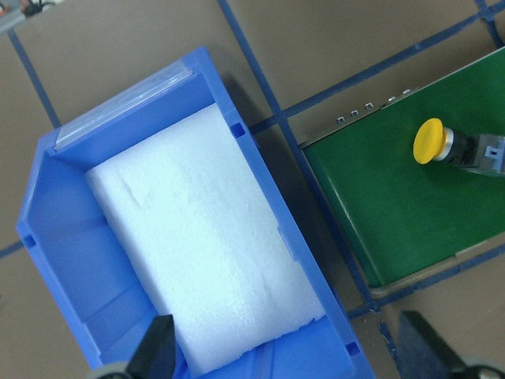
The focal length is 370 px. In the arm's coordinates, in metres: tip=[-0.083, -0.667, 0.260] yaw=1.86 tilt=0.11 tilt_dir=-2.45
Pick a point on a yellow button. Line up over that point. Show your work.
Yellow button: at (430, 138)
Where the gripper would land: (277, 242)
Offset right in the picture ≈ 0.133 m
Offset up in the picture ≈ 0.097 m
Picture right, in the arm's axes = (cos(yaw), sin(yaw)) = (cos(1.86), sin(1.86)) = (-0.285, 0.958)
Picture up, in the arm's axes = (-sin(yaw), cos(yaw)) = (-0.958, -0.285)
Move = offset right · picture right + offset up · picture up = 0.133 · (-0.285, 0.958) + 0.097 · (-0.958, -0.285) = (-0.131, 0.100) m
New position = tip + move = (-0.083, -0.667) + (-0.131, 0.100) = (-0.214, -0.567) m
Length of the move = √((-0.131)² + 0.100²) = 0.165 m
Already lined up (within 0.02 m)? 0.165 ≥ 0.02, so no
